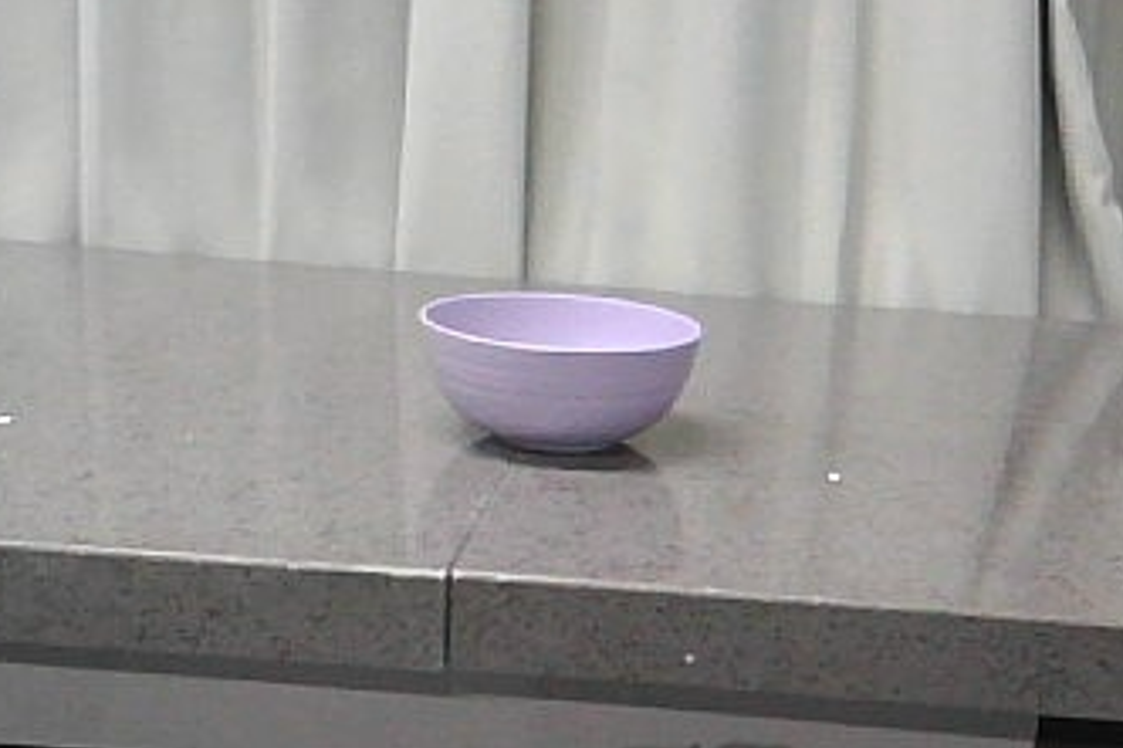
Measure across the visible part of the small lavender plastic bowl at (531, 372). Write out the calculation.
True size ~ 11.5 cm
Endpoints: (434, 372), (688, 372)
Size in pixels = 688 - 434 = 254 px
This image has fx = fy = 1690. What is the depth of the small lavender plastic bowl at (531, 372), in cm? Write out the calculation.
Distance = focal length * true size / size in pixels = 1690 * 11.5 / 254 = 76.5 cm
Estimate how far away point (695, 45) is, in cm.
121.2
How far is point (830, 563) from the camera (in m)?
0.666
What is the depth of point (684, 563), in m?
0.655
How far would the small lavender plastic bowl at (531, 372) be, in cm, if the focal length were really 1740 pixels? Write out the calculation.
Distance = focal length * true size / size in pixels = 1740 * 11.5 / 254 = 78.8 cm
